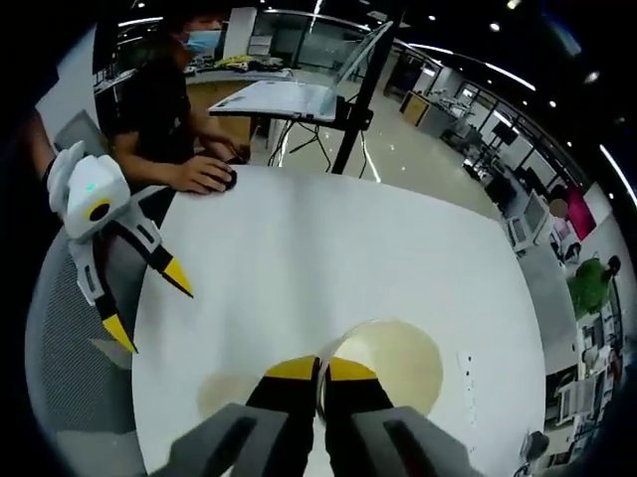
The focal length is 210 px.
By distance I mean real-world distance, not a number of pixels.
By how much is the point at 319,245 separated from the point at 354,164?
1767 millimetres

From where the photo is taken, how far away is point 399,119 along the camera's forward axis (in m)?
3.372

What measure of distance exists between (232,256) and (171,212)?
0.174 metres

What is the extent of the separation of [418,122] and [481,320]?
4.168 metres

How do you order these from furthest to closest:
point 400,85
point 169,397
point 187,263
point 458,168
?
1. point 400,85
2. point 458,168
3. point 187,263
4. point 169,397

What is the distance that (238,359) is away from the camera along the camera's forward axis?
0.798 ft

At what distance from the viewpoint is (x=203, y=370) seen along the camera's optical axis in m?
0.219

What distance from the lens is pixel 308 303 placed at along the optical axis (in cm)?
31.4

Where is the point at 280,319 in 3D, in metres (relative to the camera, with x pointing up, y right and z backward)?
(-0.096, -0.058, -0.290)

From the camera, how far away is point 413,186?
1949 mm

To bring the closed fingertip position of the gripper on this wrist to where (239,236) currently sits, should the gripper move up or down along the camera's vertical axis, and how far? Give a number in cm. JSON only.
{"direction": "up", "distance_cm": 8.6}

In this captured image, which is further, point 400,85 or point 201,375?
point 400,85

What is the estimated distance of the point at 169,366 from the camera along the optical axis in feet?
0.671

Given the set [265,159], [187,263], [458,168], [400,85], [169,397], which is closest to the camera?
[169,397]

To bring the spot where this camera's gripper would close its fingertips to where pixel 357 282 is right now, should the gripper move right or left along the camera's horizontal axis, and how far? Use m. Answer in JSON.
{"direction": "right", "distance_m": 0.054}

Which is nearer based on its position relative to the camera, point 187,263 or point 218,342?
point 218,342

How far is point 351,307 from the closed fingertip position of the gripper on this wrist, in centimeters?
20.8

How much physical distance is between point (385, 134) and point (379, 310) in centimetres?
302.5

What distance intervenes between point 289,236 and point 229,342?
207 millimetres

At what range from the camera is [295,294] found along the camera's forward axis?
0.316m

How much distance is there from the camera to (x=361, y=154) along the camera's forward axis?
2040 mm

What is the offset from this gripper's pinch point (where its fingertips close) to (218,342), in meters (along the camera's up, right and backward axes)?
(-0.068, -0.152, -0.120)

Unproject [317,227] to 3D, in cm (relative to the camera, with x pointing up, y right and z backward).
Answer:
(5.1, -0.5, -39.7)

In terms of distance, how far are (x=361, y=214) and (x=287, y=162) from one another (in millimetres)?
1417

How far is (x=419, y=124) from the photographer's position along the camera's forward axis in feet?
10.345

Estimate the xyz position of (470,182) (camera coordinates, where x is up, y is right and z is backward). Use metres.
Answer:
(1.213, 2.552, -2.722)

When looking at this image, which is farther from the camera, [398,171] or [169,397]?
[398,171]
